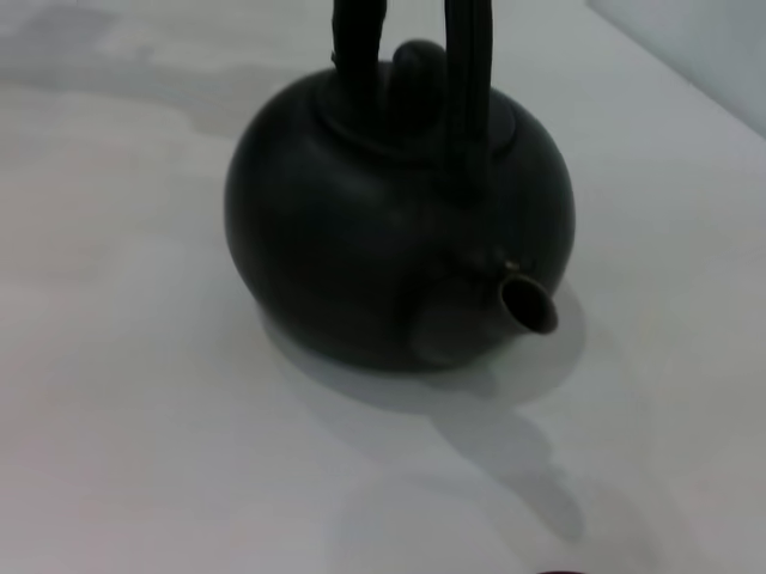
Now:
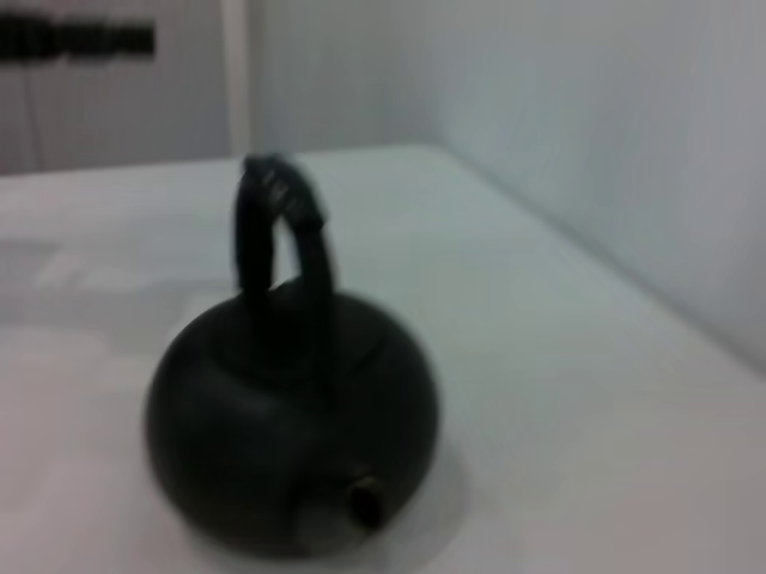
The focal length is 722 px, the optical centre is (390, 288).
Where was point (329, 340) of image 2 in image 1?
[472, 107]
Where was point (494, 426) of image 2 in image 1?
[612, 262]
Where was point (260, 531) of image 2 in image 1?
[357, 335]
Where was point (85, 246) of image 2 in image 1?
[149, 21]
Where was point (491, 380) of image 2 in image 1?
[608, 213]
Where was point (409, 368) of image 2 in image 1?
[549, 168]
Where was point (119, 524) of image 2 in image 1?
[188, 315]
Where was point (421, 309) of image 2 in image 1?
hidden
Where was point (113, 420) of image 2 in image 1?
[181, 206]
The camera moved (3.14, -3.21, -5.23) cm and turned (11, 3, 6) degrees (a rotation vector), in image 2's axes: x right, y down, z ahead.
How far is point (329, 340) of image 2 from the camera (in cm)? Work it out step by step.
Same point in image 1: (472, 107)
Lens distortion: small
With the camera's turn undone = (472, 107) rotated by (-11, -3, -6) degrees = (420, 244)
Parallax in y = 244 - 340 = -96 px
Pixels from centre = 244 - 288 = -44 px
Depth = (focal length · move down - pixels from centre · move ahead) / parallax = (722 · (-3.21) - (-44) · (-5.23)) / (-96) = (-2317.62 - 230.12) / (-96) = -2547.74 / (-96) = 26.5 cm
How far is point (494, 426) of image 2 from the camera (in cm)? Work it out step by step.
Same point in image 1: (612, 262)
Lens distortion: small
With the camera's turn undone = (612, 262) rotated by (-11, -3, -6) degrees = (576, 380)
Parallax in x = 576 - 494 = 82 px
Pixels from centre = 576 - 390 = 186 px
Depth = (focal length · move right - pixels from centre · move ahead) / parallax = (722 · 3.14 - 186 · (-5.23)) / 82 = (2267.08 - (-972.78)) / 82 = 3239.86 / 82 = 39.5 cm
